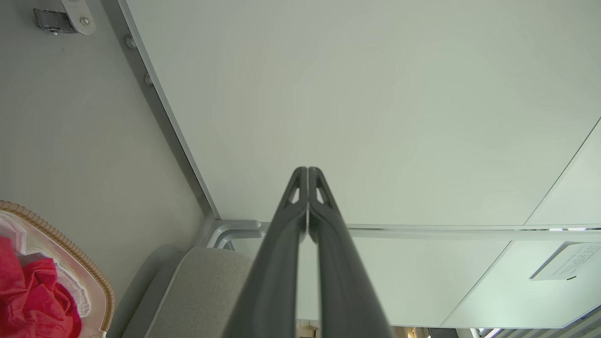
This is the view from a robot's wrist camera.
Pixel (242, 210) farther than pixel (138, 104) by? -> 0.262 metres.
Need the farther of pixel (405, 309) and pixel (200, 156) from the camera. -> Pixel (405, 309).
Is the camera closer to pixel (357, 122) than to pixel (465, 211)? -> Yep.
